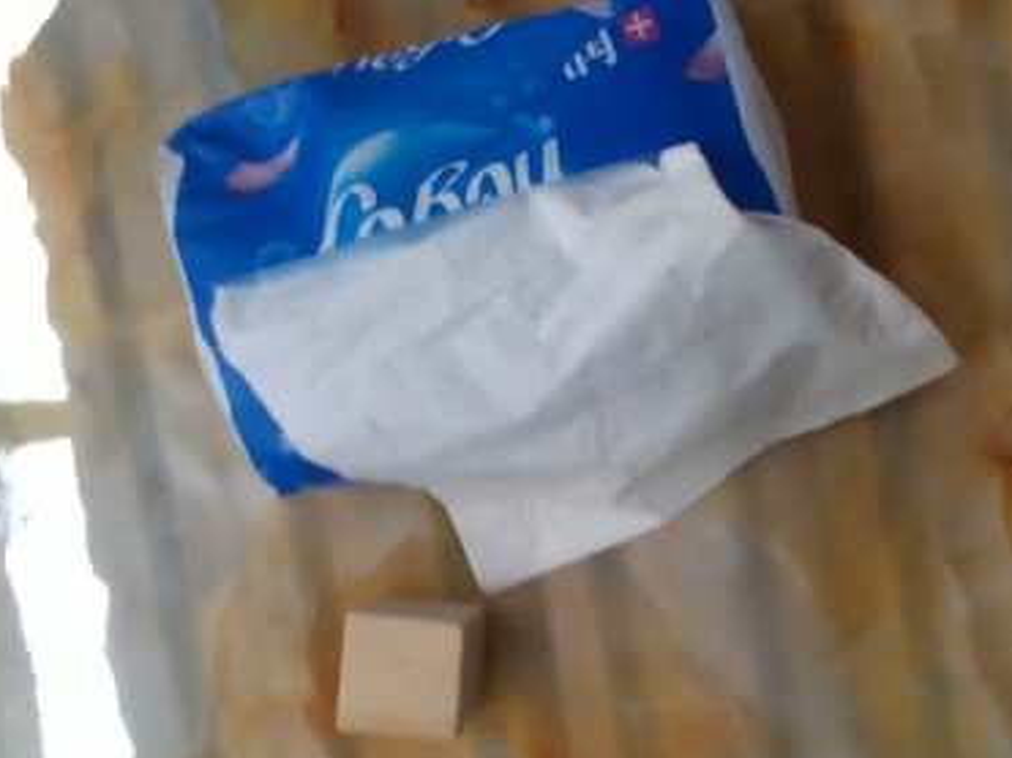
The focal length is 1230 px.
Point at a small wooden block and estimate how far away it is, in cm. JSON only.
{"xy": [415, 639], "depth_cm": 30.5}
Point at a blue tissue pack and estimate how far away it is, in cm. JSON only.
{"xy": [440, 124], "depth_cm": 27.9}
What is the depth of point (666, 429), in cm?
29.3
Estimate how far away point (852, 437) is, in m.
0.322
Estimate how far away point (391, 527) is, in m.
0.335
